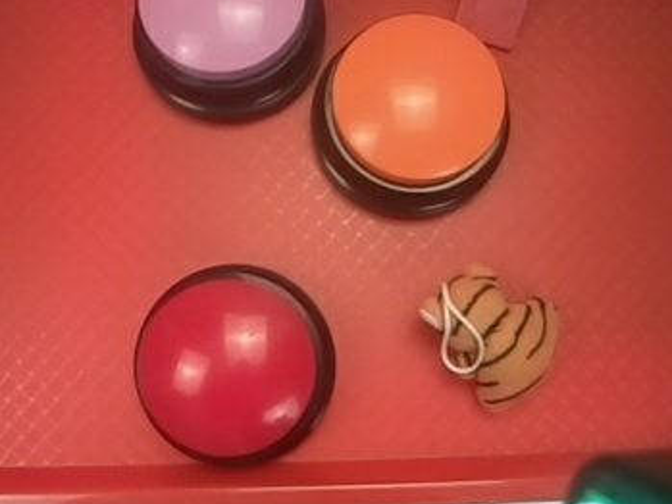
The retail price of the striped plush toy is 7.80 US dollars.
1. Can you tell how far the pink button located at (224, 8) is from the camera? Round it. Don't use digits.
Twenty-six centimetres
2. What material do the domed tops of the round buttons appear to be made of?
Glossy plastic
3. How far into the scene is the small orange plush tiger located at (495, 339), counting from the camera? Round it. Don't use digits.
Twenty-five centimetres
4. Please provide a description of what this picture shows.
Three round push buttons with purple, orange and red tops and dark bases rest on a red surface beside a small striped plush toy with a white cord loop.
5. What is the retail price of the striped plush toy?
The retail price of the striped plush toy is 7.80 US dollars.
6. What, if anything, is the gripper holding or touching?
Nothing visible
